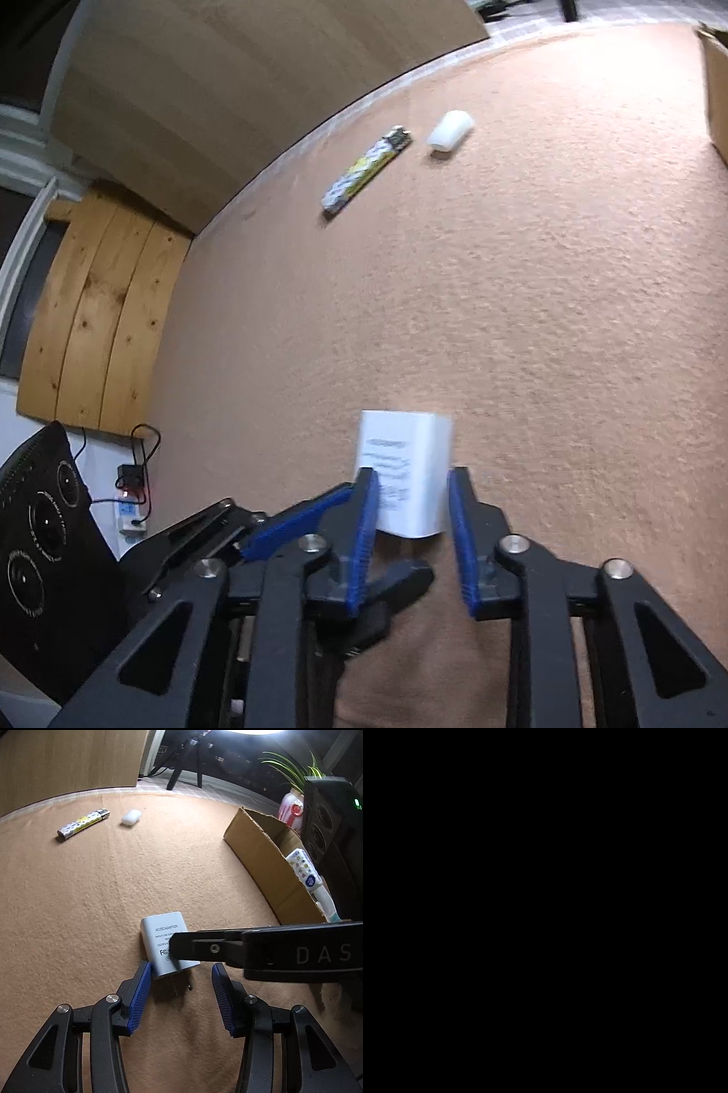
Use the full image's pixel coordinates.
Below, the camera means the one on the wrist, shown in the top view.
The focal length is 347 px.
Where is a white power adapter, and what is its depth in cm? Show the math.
Pixel: (404, 467)
Edge pixels: (398, 537), (407, 411)
Apparent span = sqrt((407 - 398)^2 + (537 - 411)^2) = 126 px
Actual span: about 4.7 cm
Distance = focal length * actual span / apparent span = 347 * 4.7 / 126 = 12.9 cm
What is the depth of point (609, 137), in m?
0.12
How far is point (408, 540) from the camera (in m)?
0.14
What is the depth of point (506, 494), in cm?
12.3
